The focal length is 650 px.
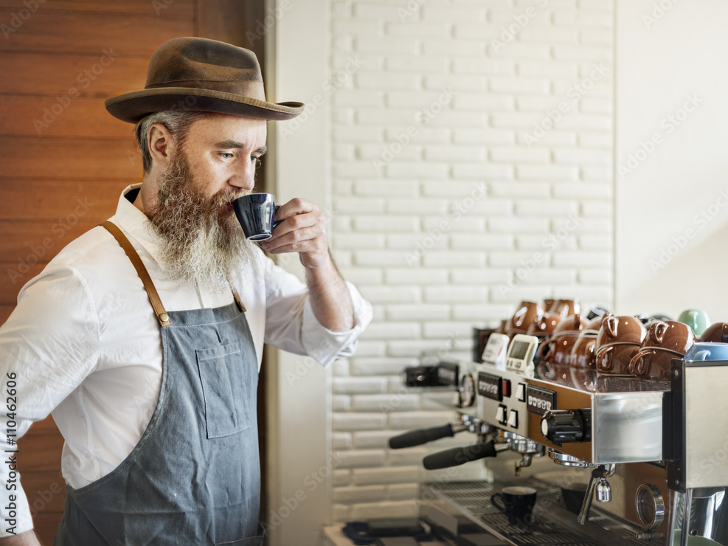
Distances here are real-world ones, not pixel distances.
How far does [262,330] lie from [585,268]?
165 cm

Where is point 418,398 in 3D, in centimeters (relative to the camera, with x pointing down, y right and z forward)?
(51, 22, 266)

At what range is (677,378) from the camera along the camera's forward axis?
4.09 feet

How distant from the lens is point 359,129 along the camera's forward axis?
2.56 metres

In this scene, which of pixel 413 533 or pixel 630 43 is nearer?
pixel 413 533

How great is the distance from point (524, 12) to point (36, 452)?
8.24ft

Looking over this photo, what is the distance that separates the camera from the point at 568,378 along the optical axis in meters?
1.49

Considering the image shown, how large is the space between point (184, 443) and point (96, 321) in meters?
0.31

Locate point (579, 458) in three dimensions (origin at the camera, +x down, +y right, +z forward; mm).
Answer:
(371, 430, 1305)

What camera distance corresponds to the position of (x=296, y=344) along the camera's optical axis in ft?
5.86

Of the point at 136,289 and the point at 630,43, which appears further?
the point at 630,43

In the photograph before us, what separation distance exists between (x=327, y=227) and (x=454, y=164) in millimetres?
585

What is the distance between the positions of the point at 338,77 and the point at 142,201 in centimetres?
126

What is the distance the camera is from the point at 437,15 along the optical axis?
2598mm

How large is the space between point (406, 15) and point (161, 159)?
1.48 m

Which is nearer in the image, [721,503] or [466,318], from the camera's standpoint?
[721,503]

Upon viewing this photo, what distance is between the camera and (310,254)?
1518 mm

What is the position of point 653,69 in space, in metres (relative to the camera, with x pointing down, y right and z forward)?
(-0.86, 1.23, 2.76)

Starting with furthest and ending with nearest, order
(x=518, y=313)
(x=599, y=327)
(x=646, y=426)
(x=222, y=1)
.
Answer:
(x=222, y=1)
(x=518, y=313)
(x=599, y=327)
(x=646, y=426)

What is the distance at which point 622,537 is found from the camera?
1.46 m

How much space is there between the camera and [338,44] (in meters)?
2.53

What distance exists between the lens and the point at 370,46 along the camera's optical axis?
2.55 metres

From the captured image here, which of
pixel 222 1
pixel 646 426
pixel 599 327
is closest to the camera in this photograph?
pixel 646 426
